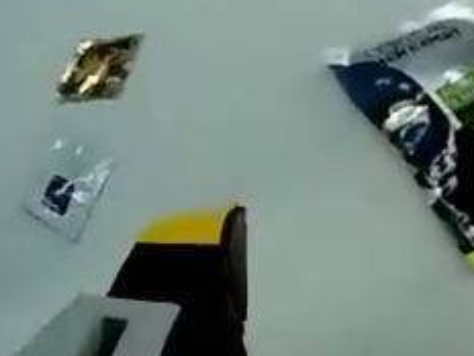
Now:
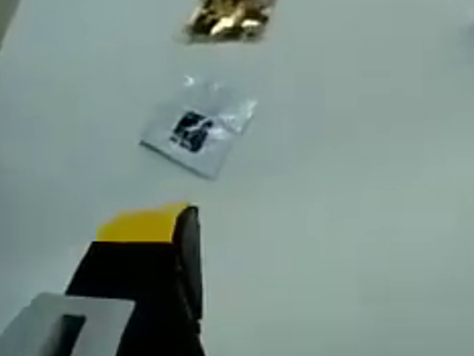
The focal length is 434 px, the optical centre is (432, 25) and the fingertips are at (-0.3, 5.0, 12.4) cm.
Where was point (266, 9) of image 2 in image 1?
[128, 63]
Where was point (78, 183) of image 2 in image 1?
out of view
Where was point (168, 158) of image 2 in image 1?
[41, 222]
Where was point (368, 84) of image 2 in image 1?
[212, 140]
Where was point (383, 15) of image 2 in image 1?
[234, 61]
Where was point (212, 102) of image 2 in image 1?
[74, 164]
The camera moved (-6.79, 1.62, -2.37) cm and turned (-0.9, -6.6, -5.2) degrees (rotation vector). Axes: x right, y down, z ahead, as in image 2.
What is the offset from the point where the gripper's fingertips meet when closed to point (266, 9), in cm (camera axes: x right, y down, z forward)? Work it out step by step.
Same point in image 1: (128, 63)
Lens distortion: too large to triangulate
Depth: about 30.1 cm
Right of the camera: about -12.2 cm
Down from the camera: about -1.2 cm
Offset = (right, down, depth) - fingertips = (-12.2, -1.2, 30.1) - (-0.3, 5.0, 12.4) = (-11.9, -6.2, 17.7) cm
Between the fingers? no
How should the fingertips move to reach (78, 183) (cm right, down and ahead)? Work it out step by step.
Same point in image 1: out of view, so can't triangulate
Depth: about 18.0 cm
Right of the camera: about -21.1 cm
Down from the camera: about 9.4 cm
Offset = (right, down, depth) - fingertips = (-21.1, 9.4, 18.0) - (-0.3, 5.0, 12.4) = (-20.8, 4.4, 5.6) cm
Between the fingers? no
